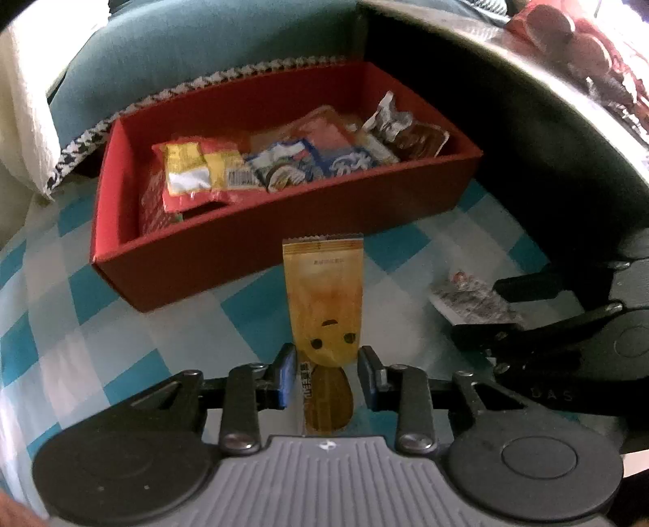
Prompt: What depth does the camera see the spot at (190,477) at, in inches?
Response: 1.8

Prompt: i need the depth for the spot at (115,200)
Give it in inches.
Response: 7.0

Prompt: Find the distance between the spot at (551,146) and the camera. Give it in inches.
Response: 7.2

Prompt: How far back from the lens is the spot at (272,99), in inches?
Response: 10.6

